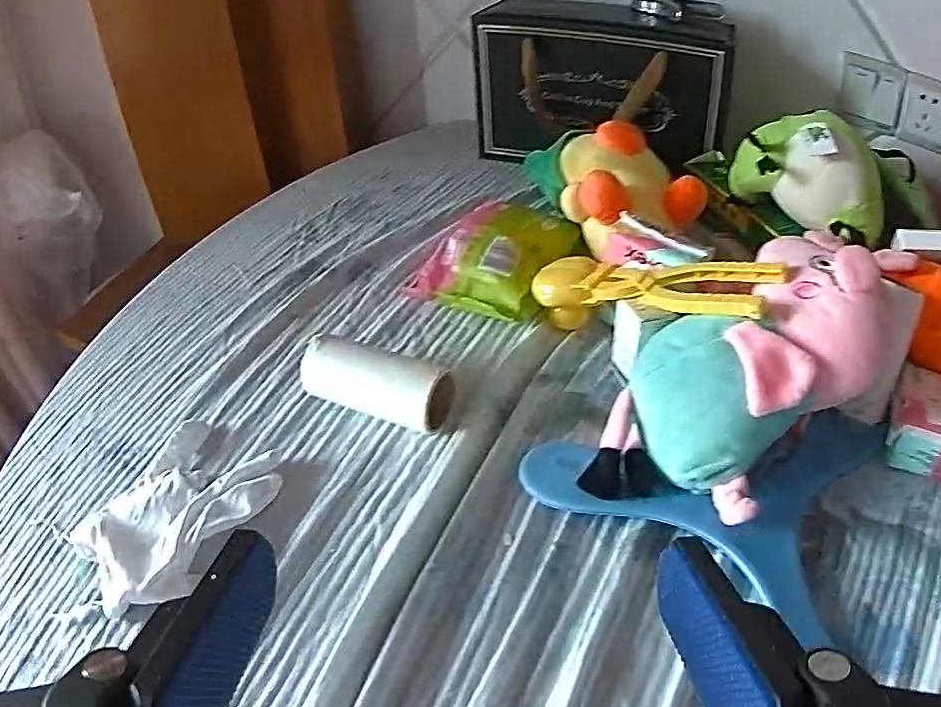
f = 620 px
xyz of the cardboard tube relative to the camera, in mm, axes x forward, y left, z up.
(390, 51, -4)
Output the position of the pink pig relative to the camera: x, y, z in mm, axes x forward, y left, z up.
(298, -161, 3)
